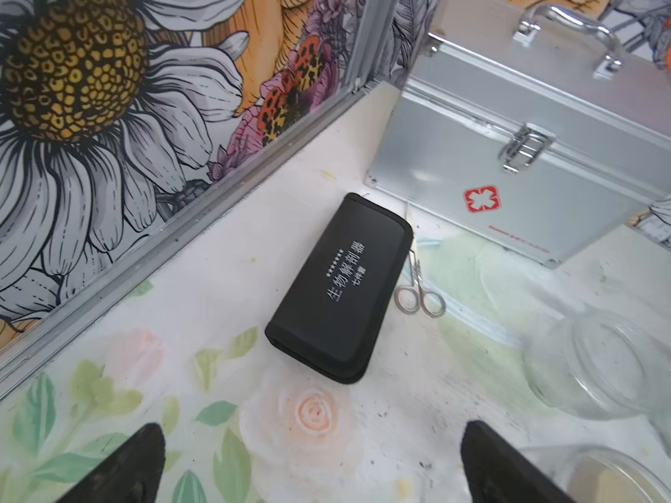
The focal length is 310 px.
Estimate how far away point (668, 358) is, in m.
0.339
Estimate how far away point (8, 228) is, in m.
0.201
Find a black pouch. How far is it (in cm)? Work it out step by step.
Location: (323, 328)
Edge pixels: (304, 264), (385, 308)
Apparent size = √((385 − 304)² + (308 − 264)²) = 92 px
Physical size ≈ 8.1 cm
Distance from the camera = focal length × physical size / apparent size = 310 × 8.1 / 92 = 27.3 cm
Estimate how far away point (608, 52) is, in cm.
27.3
